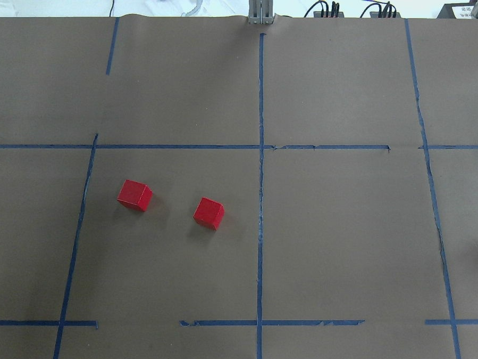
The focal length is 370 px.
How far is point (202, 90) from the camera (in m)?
0.953
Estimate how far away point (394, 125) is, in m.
0.925
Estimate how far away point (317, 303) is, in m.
0.768
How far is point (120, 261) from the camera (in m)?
0.796
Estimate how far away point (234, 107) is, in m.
0.937
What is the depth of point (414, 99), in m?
0.946
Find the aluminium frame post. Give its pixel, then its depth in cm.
(260, 11), 99.3 cm
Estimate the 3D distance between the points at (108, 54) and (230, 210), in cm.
54.7
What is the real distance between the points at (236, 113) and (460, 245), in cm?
60.1
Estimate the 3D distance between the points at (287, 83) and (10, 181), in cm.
70.3
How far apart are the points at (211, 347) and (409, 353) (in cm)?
39.4
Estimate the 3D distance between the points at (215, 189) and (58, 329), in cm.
42.3
